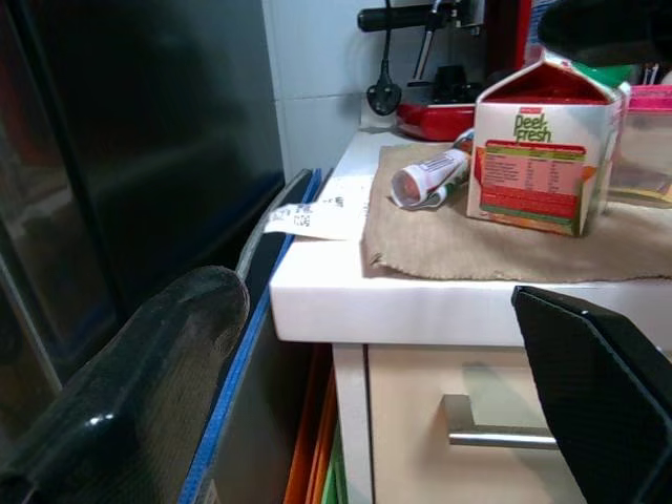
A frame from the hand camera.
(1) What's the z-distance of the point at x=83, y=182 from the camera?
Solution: Approx. 26.2 centimeters
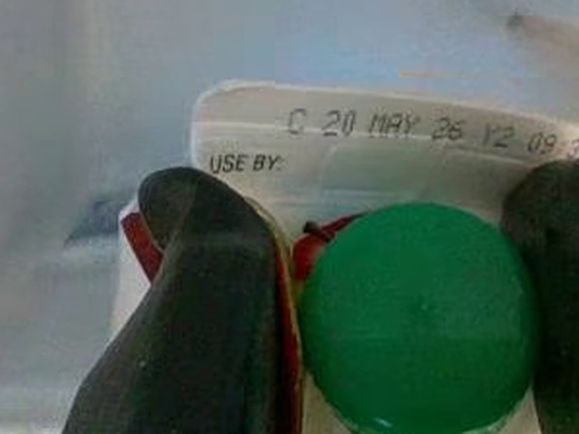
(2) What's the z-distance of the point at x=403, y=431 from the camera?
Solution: Approx. 7.8 centimeters
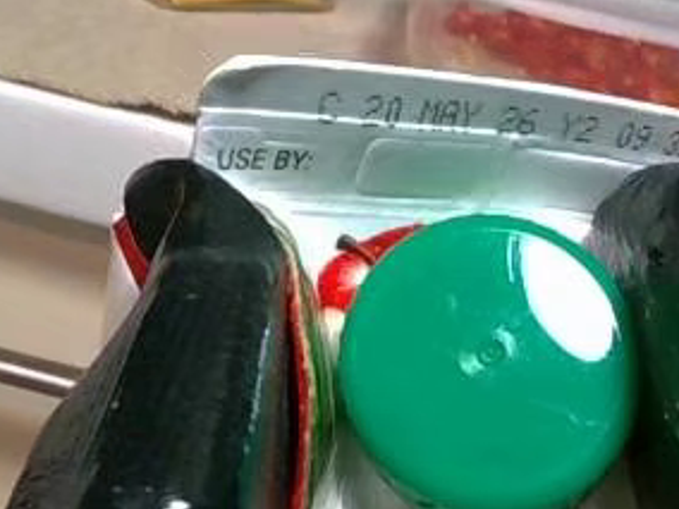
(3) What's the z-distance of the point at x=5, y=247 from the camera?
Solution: Approx. 29.9 centimeters
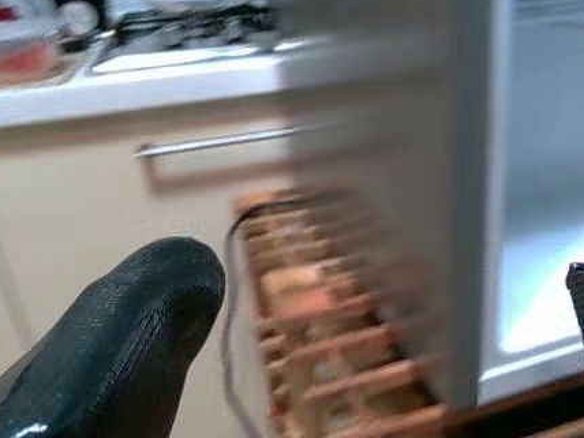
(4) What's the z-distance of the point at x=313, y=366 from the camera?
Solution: Approx. 41.7 centimeters
